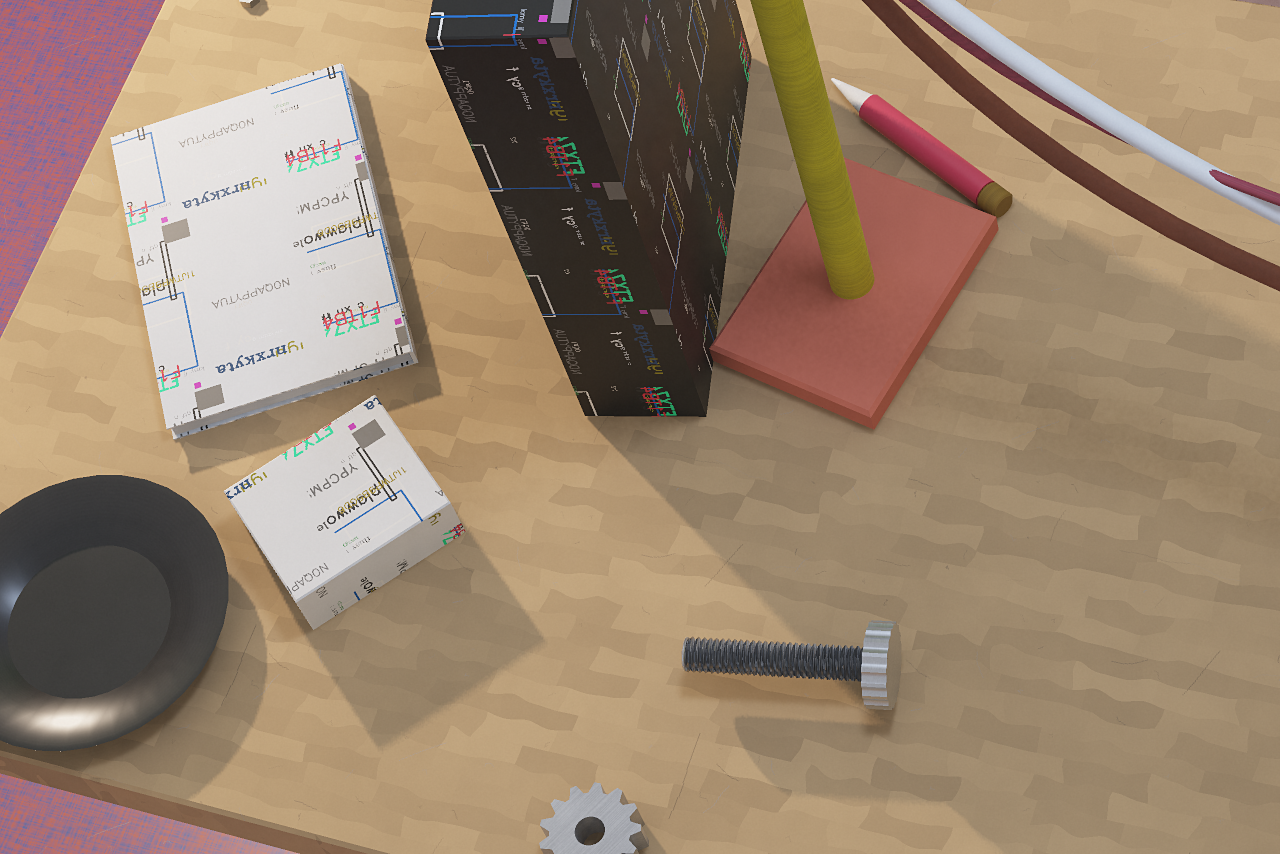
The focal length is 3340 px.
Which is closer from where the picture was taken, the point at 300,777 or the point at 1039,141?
the point at 1039,141

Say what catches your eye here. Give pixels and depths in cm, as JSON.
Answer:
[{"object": "box", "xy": [609, 176], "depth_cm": 138.2}, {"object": "book", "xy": [261, 252], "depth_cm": 163.6}]

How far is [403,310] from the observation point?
1.605 metres

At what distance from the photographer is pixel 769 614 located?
149.5 centimetres

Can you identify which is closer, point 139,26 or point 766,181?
point 766,181

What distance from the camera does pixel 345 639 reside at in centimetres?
153.1

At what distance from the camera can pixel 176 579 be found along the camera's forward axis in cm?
155.7

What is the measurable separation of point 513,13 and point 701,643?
311mm

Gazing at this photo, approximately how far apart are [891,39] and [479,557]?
13.13 inches

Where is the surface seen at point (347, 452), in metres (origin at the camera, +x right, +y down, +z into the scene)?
(-0.135, 0.012, 1.546)

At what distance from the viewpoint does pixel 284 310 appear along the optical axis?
161.6 centimetres

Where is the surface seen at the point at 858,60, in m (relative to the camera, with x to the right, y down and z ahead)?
(0.107, -0.179, 1.636)

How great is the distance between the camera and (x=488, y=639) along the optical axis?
151.7 cm

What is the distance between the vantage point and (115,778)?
59.81 inches

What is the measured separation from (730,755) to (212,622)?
0.251 m

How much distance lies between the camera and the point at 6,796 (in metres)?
2.409

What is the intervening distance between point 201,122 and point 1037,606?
1.661ft

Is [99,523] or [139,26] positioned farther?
[139,26]
